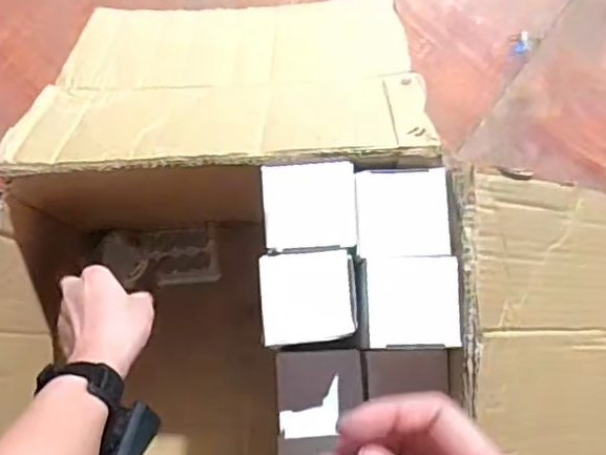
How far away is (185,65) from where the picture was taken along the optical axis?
69.7 centimetres

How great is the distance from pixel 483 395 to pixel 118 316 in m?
0.313

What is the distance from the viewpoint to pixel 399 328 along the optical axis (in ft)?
1.650

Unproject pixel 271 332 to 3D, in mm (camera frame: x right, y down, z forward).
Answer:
(-26, 85, 496)

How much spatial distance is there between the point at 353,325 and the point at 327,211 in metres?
0.095

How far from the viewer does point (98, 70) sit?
683 millimetres

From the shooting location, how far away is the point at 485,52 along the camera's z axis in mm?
799

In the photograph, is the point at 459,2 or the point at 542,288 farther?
the point at 459,2

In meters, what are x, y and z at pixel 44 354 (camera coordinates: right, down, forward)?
(-0.282, 0.139, 0.651)

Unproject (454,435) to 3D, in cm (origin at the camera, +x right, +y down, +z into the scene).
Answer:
(6.5, 9.0, 27.0)

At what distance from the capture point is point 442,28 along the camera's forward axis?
794 millimetres

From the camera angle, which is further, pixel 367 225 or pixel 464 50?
pixel 464 50

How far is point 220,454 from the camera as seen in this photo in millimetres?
696

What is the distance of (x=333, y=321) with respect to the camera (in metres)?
0.500

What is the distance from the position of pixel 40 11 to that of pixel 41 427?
62.1 cm

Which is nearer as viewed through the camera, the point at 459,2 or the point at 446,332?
the point at 446,332

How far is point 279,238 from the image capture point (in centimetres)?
51.3

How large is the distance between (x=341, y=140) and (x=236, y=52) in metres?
0.242

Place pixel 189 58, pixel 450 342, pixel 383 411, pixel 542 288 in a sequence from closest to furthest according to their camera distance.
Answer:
pixel 383 411 < pixel 450 342 < pixel 542 288 < pixel 189 58

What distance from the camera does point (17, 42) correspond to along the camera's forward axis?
0.803 metres

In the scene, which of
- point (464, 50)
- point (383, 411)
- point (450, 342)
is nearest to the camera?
point (383, 411)

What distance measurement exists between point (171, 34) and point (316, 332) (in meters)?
0.431

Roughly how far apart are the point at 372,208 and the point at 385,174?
0.101 feet
